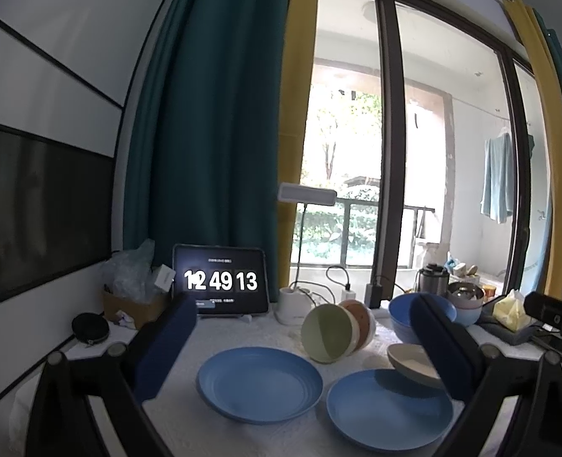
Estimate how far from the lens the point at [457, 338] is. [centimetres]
7
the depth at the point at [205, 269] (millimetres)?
626
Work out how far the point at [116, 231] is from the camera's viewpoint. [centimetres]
57
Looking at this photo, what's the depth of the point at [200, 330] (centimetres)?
52
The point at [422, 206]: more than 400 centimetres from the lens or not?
No
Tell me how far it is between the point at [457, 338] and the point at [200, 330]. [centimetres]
55
